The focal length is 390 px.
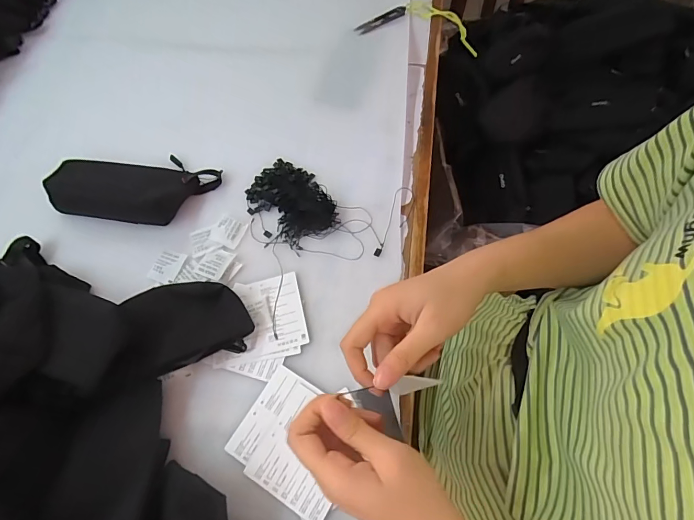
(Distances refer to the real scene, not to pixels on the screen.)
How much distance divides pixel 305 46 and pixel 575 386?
0.60 metres

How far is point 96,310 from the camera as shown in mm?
404

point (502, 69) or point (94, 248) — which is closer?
point (94, 248)

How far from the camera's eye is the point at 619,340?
0.820ft

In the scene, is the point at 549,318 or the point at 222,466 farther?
the point at 222,466

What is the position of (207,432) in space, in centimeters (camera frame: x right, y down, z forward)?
(-14.5, 18.0, 41.2)

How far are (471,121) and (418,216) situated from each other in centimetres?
36.7

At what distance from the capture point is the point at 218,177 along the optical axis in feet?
1.75

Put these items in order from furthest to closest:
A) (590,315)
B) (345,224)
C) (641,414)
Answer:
1. (345,224)
2. (590,315)
3. (641,414)

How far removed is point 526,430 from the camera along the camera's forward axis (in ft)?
1.03

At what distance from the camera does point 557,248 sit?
1.082ft

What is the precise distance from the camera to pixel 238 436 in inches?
16.03

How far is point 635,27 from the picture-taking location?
0.74 m

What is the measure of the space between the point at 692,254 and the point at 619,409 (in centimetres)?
10.0

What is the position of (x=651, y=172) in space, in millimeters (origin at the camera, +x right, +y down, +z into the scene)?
(235, -68, 305)

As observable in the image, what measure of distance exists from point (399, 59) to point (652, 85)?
530 mm

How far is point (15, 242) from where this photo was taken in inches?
19.18

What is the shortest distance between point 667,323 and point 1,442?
50.4 centimetres

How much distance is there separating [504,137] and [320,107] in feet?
1.30

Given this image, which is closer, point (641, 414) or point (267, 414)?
point (641, 414)

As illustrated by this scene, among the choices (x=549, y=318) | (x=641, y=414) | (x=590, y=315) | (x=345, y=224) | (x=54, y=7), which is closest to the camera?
(x=641, y=414)

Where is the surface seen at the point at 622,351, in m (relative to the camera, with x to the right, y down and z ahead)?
(0.172, 0.057, 0.248)

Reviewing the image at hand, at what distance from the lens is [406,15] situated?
0.66 m
